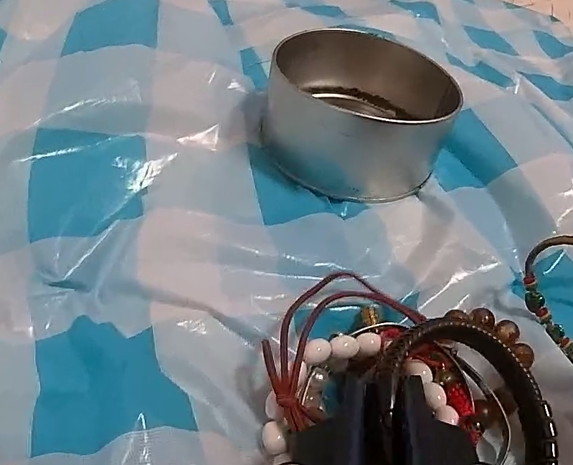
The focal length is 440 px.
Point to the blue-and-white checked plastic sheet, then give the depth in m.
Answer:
(22,241), 0.159 m

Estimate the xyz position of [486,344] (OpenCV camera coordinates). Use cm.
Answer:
(6.3, 3.5, 12.8)

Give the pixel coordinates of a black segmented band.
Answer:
(542, 421)

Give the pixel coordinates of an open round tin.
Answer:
(363, 113)

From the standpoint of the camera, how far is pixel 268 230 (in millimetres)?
194

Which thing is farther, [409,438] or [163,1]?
[163,1]

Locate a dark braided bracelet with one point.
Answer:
[404,351]

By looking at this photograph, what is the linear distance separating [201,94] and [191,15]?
7.0 cm

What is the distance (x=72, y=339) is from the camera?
0.459 ft

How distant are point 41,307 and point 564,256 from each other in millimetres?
247

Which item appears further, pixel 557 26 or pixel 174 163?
pixel 557 26

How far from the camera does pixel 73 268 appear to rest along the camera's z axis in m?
0.159

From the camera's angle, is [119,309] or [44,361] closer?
[44,361]

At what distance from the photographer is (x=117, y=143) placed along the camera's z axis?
199 mm

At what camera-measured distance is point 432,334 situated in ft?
0.415

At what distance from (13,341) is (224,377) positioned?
7.9 cm

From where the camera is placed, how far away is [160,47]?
22.3cm

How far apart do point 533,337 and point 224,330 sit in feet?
0.425

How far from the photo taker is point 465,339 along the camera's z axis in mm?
130

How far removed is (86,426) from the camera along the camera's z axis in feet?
0.362

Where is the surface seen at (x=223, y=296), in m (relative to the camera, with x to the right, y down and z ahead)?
(-0.024, 0.023, 0.163)
